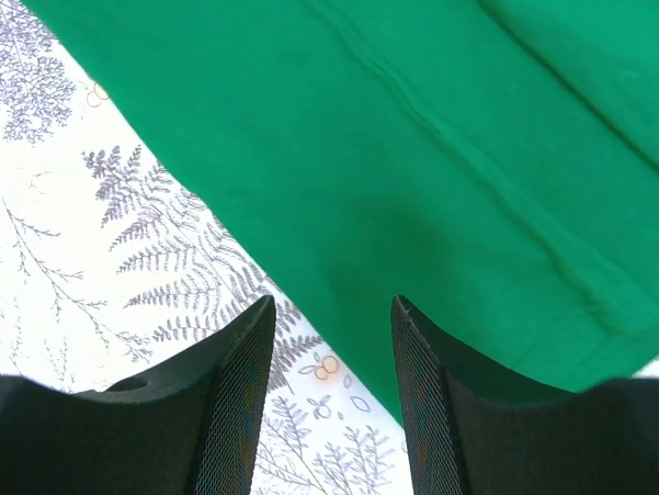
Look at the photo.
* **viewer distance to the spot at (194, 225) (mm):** 218
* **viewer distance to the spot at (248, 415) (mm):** 104
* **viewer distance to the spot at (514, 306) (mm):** 198
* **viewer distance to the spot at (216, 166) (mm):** 212
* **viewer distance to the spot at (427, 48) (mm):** 197
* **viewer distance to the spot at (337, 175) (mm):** 205
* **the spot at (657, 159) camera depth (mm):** 184
